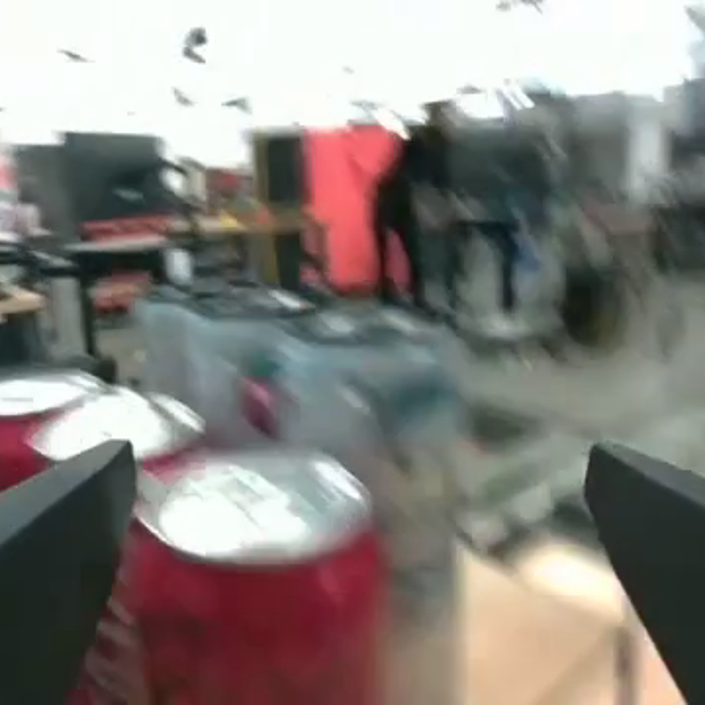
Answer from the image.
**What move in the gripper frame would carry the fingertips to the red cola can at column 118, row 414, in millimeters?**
left by 73; down by 35; forward by 97

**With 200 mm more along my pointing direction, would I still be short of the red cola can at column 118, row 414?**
Nope

